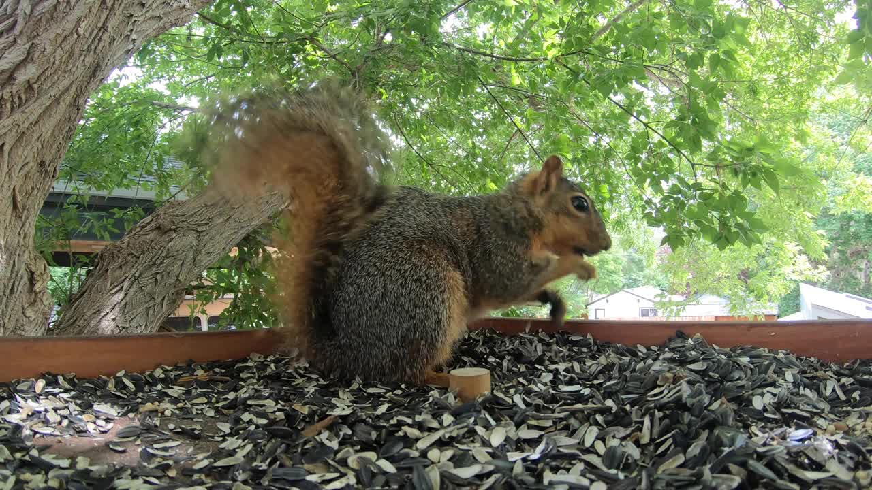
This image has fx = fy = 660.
> Width of the tree trunk at (161,263) please. Tell me briefly.
Probably around 0.29 m.
